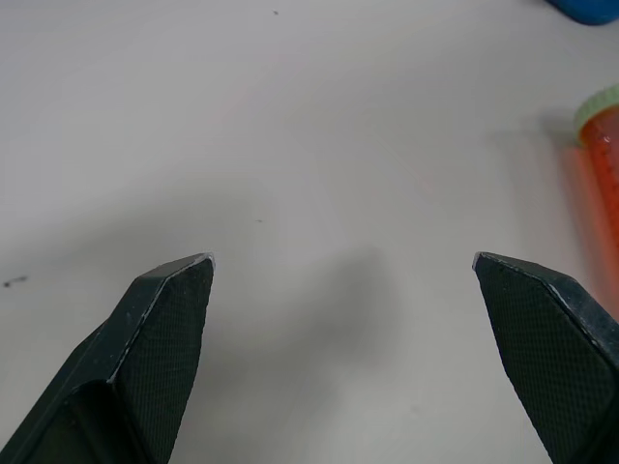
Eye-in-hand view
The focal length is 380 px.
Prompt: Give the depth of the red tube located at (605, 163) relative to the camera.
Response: approx. 0.17 metres

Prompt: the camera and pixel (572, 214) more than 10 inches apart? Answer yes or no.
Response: no

